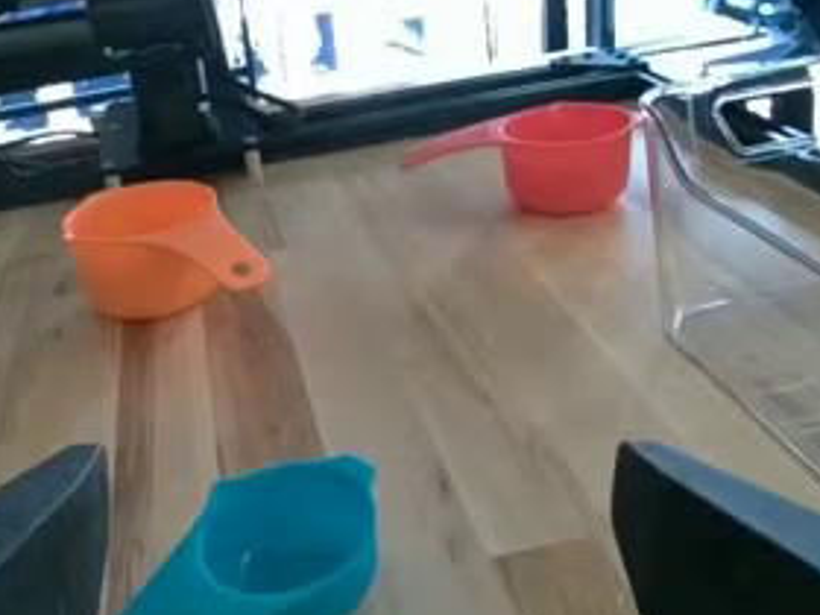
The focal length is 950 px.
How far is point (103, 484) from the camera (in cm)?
10.4
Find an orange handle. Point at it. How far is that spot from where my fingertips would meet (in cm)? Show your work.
Where the fingertips would meet: at (373, 481), depth ≈ 10.9 cm
Orange handle: at (200, 241), depth ≈ 49.5 cm
Ahead = object depth − fingertip depth = 49.5 − 10.9 = 38.6 cm
Right of the fingertips ≈ -5.2 cm
Down from the fingertips ≈ -5.9 cm
Total distance = √(ahead² + right² + down²) = √(38.6² + (-5.2)² + (-5.9)²) = 39.4 cm
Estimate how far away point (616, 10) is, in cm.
335.0
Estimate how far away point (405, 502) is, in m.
0.356
